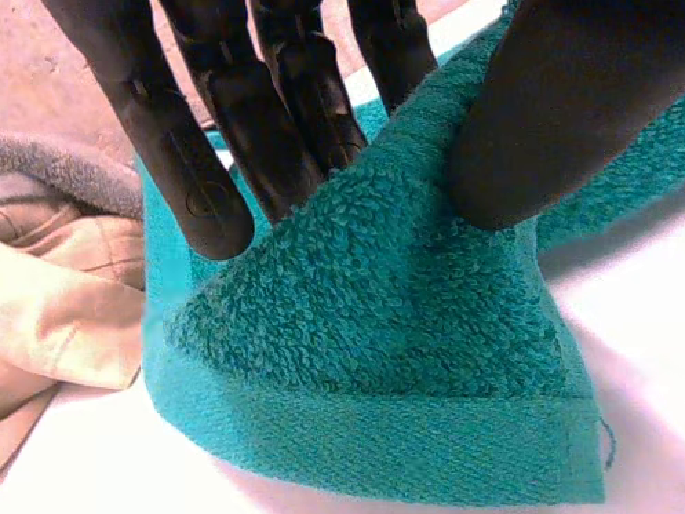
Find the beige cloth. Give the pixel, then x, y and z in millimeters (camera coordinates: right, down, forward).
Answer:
(17, 306), at (-141, 21, 238)

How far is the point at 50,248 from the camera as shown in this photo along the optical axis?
0.273 meters

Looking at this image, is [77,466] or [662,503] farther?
[77,466]

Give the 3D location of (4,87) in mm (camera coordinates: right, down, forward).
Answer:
(-331, -167, 535)

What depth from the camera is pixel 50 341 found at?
24.1 cm

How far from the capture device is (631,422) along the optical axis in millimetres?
114

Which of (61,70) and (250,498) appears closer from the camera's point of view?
(250,498)

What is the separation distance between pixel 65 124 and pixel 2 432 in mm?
397

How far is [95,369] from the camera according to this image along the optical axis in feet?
0.802

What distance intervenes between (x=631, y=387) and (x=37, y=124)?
0.595m

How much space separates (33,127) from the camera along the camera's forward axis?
55.3cm

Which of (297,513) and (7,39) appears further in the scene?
(7,39)

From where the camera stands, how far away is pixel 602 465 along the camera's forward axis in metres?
0.111

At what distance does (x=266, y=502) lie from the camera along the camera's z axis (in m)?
0.153

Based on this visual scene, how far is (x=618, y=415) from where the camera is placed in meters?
0.117

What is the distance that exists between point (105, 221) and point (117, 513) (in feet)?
0.522

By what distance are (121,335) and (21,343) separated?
42 millimetres

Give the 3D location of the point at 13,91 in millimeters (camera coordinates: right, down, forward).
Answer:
(-325, -164, 537)
